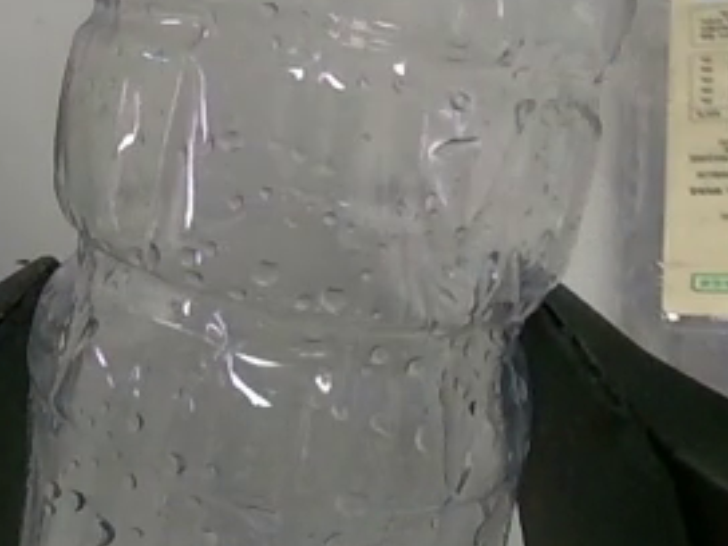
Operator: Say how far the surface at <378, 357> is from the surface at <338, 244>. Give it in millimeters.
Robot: about 13 mm
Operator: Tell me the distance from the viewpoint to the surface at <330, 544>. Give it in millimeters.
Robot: about 111 mm
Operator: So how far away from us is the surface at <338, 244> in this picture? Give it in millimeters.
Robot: about 105 mm
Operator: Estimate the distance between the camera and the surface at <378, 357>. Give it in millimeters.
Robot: about 108 mm
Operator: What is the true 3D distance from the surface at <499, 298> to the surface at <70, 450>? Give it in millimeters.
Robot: about 48 mm
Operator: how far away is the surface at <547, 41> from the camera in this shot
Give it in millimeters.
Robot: about 105 mm
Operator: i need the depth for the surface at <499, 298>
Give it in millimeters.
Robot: about 113 mm
